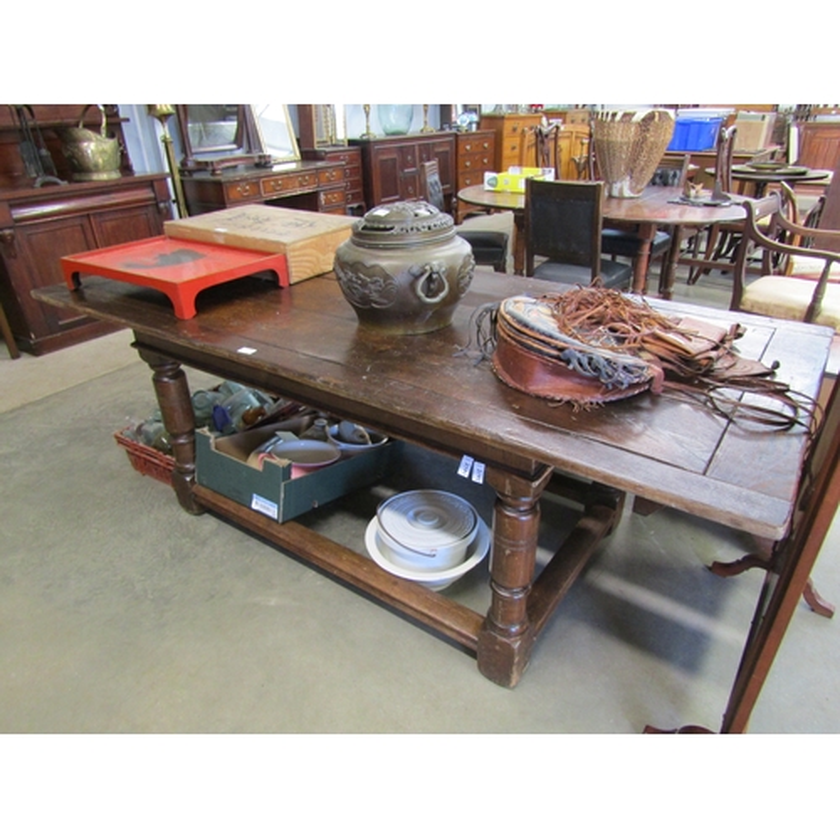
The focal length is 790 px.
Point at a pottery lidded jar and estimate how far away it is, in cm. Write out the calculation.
Pixel: (404, 269)
Endpoints: (358, 318), (452, 220)
Apparent size = √((452 − 358)² + (318 − 220)²) = 136 px
Actual size ≈ 28.8 cm
Depth = focal length × actual size / apparent size = 790 × 28.8 / 136 = 167.3 cm
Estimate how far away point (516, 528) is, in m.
1.583
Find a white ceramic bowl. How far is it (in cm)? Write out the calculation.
Pixel: (429, 577)
Endpoints: (368, 553), (481, 560)
Apparent size = √((481 − 368)² + (560 − 553)²) = 113 px
Actual size ≈ 27.3 cm
Depth = focal length × actual size / apparent size = 790 × 27.3 / 113 = 190.9 cm
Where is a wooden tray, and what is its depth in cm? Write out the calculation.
Pixel: (173, 267)
Endpoints: (61, 266), (288, 267)
Apparent size = √((288 − 61)² + (267 − 266)²) = 227 px
Actual size ≈ 57.2 cm
Depth = focal length × actual size / apparent size = 790 × 57.2 / 227 = 199.1 cm
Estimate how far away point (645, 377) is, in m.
1.429
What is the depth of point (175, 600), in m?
2.025
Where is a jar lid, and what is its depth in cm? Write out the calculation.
Pixel: (404, 225)
Endpoints: (353, 229), (454, 222)
Apparent size = √((454 − 353)² + (229 − 222)²) = 101 px
Actual size ≈ 21.5 cm
Depth = focal length × actual size / apparent size = 790 × 21.5 / 101 = 168.2 cm
